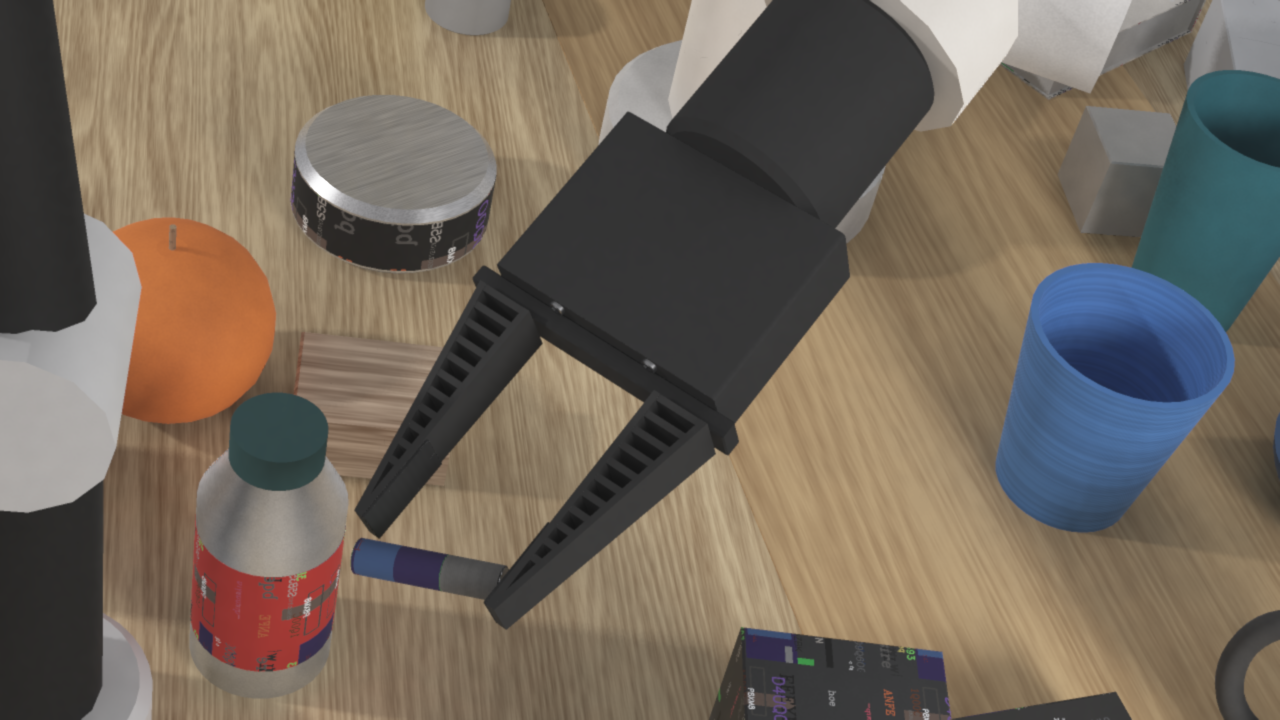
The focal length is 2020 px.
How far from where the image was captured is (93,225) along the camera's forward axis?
0.536 meters

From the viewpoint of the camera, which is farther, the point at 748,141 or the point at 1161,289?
the point at 1161,289

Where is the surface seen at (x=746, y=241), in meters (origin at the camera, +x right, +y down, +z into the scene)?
(0.031, -0.034, 0.582)

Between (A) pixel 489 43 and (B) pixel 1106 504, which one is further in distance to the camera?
(A) pixel 489 43

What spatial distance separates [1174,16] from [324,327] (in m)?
0.521

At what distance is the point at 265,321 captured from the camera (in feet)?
2.426

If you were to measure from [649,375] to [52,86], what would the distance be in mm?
189

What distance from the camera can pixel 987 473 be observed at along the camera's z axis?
0.822m

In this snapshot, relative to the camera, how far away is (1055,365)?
0.752m

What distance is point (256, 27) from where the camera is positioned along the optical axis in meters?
0.951

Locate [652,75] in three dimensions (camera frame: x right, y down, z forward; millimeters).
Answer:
(6, -130, 919)

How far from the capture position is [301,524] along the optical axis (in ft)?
2.063

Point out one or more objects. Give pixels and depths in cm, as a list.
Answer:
- battery (425,568): 55.9 cm

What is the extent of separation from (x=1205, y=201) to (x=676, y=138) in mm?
343

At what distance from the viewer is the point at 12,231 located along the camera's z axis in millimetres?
476

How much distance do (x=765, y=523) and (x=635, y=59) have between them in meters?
0.256

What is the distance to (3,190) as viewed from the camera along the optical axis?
1.531ft

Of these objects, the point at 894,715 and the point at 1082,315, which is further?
the point at 1082,315
